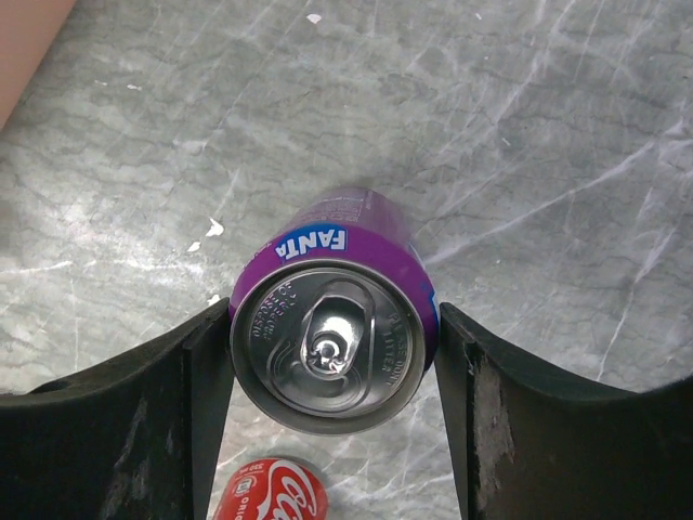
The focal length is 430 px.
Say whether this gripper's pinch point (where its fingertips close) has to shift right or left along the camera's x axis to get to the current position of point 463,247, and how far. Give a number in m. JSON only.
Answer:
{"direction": "right", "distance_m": 0.060}

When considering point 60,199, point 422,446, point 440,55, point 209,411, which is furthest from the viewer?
point 422,446

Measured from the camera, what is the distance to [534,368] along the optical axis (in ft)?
0.272

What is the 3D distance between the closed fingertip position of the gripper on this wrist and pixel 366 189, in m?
0.083

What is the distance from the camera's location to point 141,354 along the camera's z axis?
0.296 ft

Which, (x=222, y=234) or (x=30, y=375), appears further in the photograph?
(x=30, y=375)

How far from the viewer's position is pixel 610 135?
20.5 cm

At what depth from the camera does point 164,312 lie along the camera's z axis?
0.792 feet

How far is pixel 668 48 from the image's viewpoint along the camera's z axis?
0.633 ft

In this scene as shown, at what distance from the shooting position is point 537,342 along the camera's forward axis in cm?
23.6

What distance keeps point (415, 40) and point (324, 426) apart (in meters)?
0.172

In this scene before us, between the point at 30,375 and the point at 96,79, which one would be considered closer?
the point at 96,79

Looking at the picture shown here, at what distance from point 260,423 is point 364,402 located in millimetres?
165

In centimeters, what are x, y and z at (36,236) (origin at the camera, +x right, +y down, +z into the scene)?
(-17.6, -1.1, 23.3)

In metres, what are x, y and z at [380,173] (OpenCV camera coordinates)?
(0.013, -0.042, 0.215)

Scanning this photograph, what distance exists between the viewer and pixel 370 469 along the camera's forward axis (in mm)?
265

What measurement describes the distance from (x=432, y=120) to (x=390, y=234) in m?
0.105

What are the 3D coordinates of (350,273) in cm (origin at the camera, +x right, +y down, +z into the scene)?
(-0.1, 0.4, 10.7)

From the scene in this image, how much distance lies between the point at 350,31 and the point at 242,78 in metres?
0.056

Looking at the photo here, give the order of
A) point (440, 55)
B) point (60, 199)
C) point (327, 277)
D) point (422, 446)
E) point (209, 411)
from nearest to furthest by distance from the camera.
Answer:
point (209, 411) → point (327, 277) → point (440, 55) → point (60, 199) → point (422, 446)

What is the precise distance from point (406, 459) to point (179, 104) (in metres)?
0.239

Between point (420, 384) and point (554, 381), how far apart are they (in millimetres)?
50

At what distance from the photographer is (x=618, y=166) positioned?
0.208 meters

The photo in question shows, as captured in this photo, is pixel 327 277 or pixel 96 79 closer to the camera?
pixel 327 277

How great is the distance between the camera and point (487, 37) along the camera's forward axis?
0.195m

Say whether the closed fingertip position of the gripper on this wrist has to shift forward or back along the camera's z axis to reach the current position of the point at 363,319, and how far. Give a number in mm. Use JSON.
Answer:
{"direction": "back", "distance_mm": 41}

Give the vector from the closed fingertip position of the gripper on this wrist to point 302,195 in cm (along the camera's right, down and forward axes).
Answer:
(-2.4, -4.8, 7.0)
